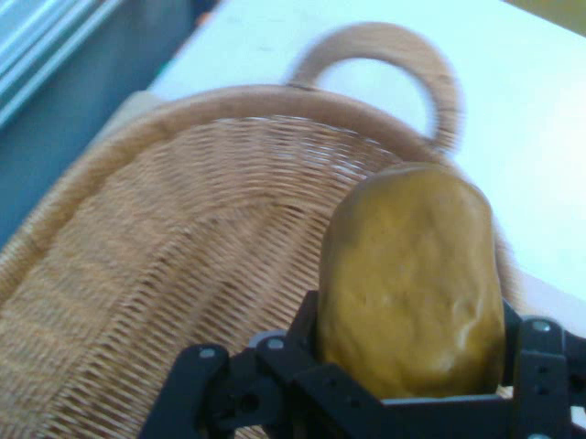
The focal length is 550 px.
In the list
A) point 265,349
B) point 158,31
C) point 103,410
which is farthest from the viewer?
point 158,31

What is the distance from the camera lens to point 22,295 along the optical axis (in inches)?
12.05

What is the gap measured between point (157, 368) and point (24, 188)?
347mm

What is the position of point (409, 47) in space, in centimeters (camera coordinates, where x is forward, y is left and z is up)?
(37.9, -7.9, 11.7)

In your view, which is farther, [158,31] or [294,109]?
[158,31]

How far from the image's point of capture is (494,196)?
1.299 feet

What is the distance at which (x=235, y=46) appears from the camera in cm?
43.0

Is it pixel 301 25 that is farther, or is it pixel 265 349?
pixel 301 25

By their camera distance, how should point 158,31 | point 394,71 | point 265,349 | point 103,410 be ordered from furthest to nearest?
point 158,31 → point 394,71 → point 103,410 → point 265,349

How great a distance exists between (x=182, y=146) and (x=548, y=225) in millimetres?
256

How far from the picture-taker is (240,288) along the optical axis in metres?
0.35

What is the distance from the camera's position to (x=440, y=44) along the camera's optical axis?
1.477ft

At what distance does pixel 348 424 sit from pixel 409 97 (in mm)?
363

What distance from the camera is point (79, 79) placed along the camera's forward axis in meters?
0.57

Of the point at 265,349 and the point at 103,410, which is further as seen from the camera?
the point at 103,410

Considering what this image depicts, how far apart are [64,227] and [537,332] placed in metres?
0.26

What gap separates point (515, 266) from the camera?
12.17 inches

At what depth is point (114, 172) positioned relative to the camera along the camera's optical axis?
0.33m

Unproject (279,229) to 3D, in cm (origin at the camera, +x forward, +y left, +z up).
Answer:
(37.3, 0.9, -0.7)

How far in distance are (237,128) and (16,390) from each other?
7.85 inches

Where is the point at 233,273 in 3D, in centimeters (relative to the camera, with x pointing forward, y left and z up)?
(35.7, 3.9, -3.5)

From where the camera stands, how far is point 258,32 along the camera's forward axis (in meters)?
0.44

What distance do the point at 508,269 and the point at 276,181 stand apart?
0.16 m
